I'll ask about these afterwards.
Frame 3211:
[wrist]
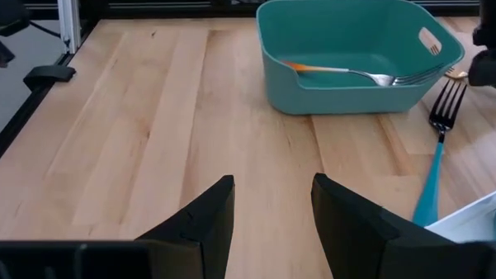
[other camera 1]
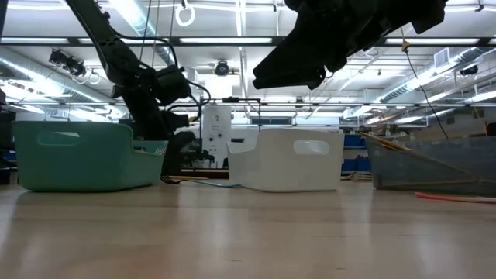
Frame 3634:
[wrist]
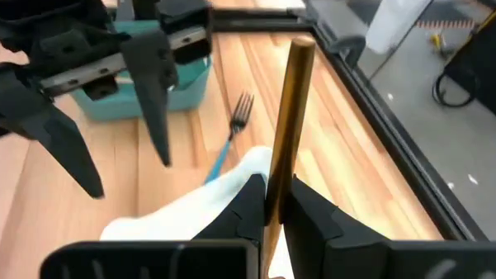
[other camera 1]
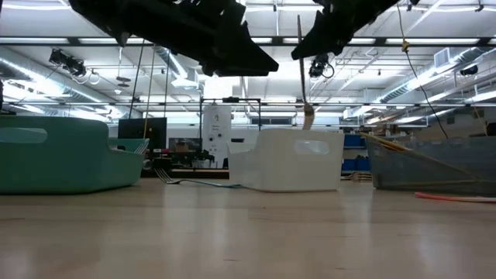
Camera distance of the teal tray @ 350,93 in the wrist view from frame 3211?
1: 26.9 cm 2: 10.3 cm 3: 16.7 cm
1
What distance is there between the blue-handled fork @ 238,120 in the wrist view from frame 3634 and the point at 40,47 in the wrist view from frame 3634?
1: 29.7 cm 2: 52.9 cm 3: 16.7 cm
1
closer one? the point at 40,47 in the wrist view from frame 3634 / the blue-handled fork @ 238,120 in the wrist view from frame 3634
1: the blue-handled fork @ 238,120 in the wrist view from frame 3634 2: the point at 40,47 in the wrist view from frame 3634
2
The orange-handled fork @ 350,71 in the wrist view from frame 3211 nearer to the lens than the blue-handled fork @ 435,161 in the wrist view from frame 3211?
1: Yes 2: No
2
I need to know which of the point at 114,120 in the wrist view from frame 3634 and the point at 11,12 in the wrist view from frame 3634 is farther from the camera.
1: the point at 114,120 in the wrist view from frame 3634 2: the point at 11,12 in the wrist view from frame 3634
1
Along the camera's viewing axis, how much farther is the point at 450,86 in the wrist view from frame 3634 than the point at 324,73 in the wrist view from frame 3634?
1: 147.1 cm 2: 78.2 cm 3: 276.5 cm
1
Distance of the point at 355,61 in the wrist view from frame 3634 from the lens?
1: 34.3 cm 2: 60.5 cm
2
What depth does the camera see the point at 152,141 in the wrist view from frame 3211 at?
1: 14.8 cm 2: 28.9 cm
2
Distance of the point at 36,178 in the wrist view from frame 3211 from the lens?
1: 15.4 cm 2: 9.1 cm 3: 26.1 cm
3
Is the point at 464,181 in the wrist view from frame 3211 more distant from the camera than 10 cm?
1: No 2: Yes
2
